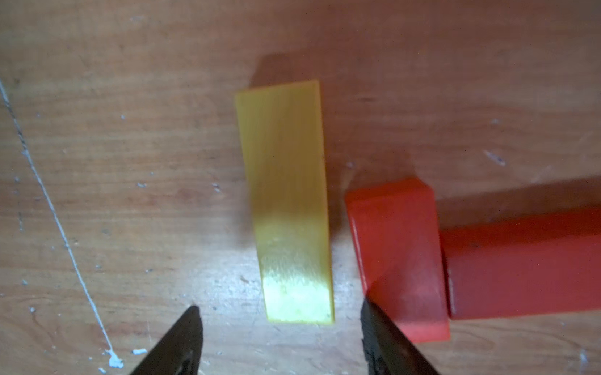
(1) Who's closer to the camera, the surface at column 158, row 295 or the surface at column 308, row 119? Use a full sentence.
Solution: Between the surface at column 158, row 295 and the surface at column 308, row 119, the lens is nearest to the surface at column 308, row 119.
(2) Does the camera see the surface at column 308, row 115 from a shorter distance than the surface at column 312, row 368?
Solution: Yes.
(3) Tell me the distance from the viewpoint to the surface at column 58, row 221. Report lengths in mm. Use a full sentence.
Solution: The distance from the camera to the surface at column 58, row 221 is 131 mm.
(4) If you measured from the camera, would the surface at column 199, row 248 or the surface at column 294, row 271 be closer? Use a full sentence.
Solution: Weighing the surface at column 199, row 248 against the surface at column 294, row 271 for camera distance, the nearer is the surface at column 294, row 271.
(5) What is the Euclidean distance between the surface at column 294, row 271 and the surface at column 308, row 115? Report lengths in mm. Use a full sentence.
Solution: Between the surface at column 294, row 271 and the surface at column 308, row 115, the distance is 58 mm.
